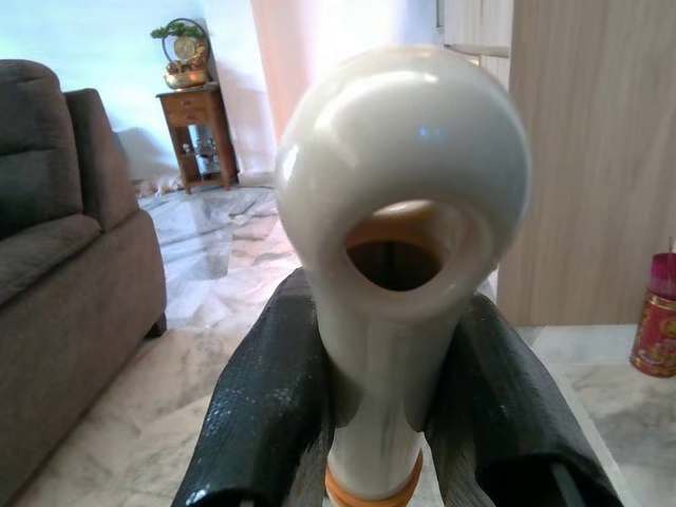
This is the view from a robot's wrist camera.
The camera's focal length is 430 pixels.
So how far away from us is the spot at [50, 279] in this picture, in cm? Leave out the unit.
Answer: 96.1
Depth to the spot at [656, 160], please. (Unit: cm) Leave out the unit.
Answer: 103.8
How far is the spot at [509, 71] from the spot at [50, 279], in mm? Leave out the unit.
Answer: 1156
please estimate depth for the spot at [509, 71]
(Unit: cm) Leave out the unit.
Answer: 100.3
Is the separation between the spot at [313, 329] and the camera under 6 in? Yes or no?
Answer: yes
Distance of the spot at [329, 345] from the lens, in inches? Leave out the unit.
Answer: 2.6
